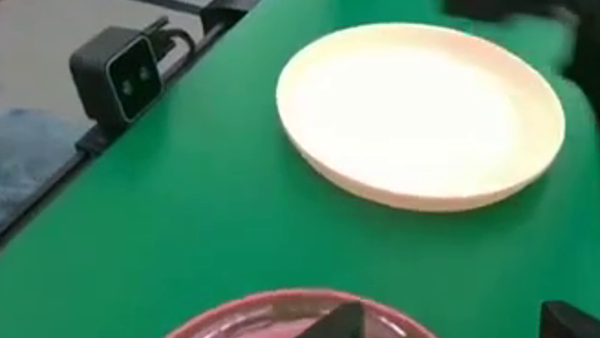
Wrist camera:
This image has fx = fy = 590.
The nearer to the camera, of point (246, 37) and point (375, 136), is point (375, 136).
In this image, the depth of point (586, 106) is roughly 41.2 centimeters.
The depth at point (397, 256) is 31.1 centimeters.
